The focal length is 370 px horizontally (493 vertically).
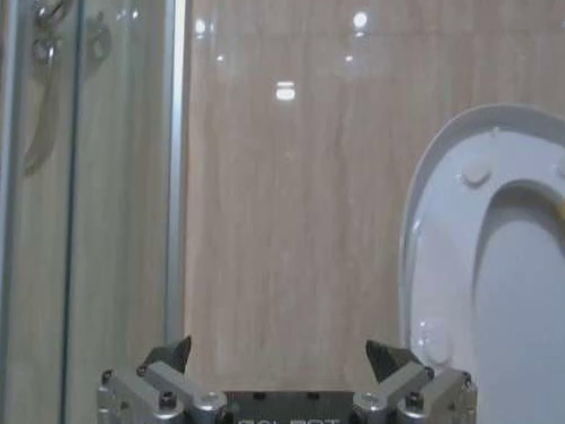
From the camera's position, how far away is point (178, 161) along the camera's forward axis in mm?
783

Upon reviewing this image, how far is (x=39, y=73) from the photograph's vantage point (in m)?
0.42

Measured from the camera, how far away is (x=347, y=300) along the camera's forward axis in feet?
2.48

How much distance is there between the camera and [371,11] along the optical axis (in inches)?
34.04

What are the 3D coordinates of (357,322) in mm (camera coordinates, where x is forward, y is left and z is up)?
(748, -152, -171)

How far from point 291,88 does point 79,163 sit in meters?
0.51

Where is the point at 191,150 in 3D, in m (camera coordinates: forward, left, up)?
(0.819, 0.207, 0.102)

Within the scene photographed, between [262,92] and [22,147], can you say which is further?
[262,92]

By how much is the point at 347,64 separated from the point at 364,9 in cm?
10.9

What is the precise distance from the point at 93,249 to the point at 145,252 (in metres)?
0.20

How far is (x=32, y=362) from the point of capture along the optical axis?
374 millimetres

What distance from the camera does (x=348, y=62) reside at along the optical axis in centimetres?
84.7

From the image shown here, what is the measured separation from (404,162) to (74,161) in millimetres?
633

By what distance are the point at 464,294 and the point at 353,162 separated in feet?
1.22

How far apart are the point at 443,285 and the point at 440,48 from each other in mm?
514

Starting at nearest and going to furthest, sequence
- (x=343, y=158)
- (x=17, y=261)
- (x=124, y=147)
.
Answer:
(x=17, y=261) → (x=124, y=147) → (x=343, y=158)

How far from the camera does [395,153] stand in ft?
2.65

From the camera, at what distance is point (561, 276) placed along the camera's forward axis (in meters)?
0.54

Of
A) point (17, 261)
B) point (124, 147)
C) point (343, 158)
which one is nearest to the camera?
point (17, 261)

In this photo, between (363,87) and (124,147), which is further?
(363,87)

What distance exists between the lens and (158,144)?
2.436 ft

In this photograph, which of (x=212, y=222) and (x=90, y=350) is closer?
(x=90, y=350)

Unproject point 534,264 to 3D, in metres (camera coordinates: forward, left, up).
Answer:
(0.543, -0.366, -0.058)
